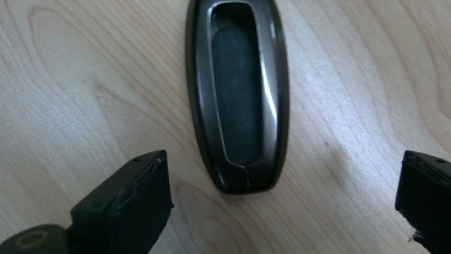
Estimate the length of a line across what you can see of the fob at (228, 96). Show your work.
Physical size ≈ 3.9 cm
Edges: (190, 98), (287, 94)
Apparent size = sqrt((287 - 190)^2 + (98 - 94)^2) = 97 px
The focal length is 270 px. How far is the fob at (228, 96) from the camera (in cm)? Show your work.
Depth = focal length * physical size / apparent size = 270 * 3.9 / 97 = 10.9 cm
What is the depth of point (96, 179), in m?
0.12
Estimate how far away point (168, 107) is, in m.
0.12
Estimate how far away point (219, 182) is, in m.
0.11
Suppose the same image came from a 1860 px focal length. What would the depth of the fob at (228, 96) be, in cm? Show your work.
Depth = focal length * physical size / apparent size = 1860 * 3.9 / 97 = 74.8 cm
